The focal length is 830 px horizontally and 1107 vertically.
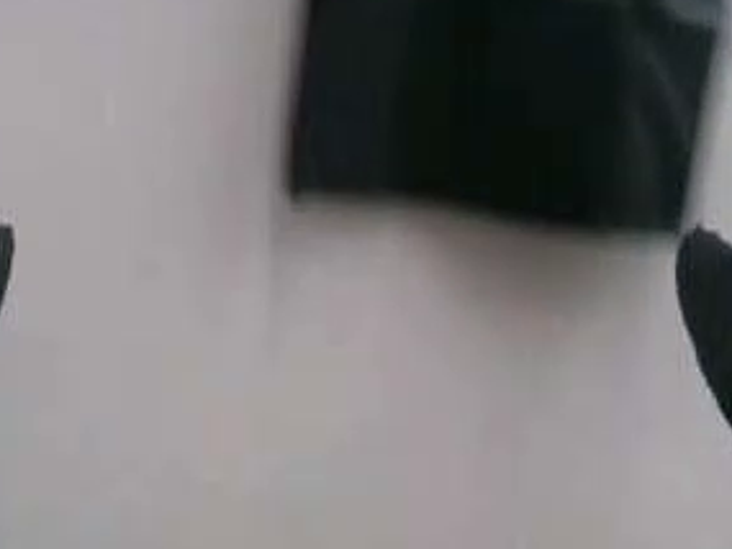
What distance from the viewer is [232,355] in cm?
54.3

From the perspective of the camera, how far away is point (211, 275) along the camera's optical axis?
0.524 metres

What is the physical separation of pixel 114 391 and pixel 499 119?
28.0 centimetres

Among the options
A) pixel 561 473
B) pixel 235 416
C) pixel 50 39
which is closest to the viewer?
pixel 50 39

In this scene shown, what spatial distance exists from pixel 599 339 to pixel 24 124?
1.418 ft

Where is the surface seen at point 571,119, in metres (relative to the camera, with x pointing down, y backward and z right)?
(-0.076, -0.548, 0.131)

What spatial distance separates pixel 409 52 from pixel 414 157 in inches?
2.12

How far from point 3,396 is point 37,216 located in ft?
0.297

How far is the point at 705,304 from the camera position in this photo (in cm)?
12.3

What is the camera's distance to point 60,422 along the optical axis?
0.511 m

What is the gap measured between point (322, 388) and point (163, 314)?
0.121 m

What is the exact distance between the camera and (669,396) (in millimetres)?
689

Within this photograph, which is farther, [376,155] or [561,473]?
[561,473]

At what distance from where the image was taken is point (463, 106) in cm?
53.2

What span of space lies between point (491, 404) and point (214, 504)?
0.213 m

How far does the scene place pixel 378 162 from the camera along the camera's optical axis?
1.712ft

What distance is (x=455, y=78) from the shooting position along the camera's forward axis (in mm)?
523

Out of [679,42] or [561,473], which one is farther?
[561,473]

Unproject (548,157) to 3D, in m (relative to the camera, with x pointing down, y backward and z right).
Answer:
(-0.058, -0.551, 0.117)

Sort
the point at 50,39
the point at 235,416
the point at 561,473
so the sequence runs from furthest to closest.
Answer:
1. the point at 561,473
2. the point at 235,416
3. the point at 50,39

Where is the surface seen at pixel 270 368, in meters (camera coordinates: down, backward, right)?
(0.047, -0.556, -0.066)

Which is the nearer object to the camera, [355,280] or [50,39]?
[50,39]

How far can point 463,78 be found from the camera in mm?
525
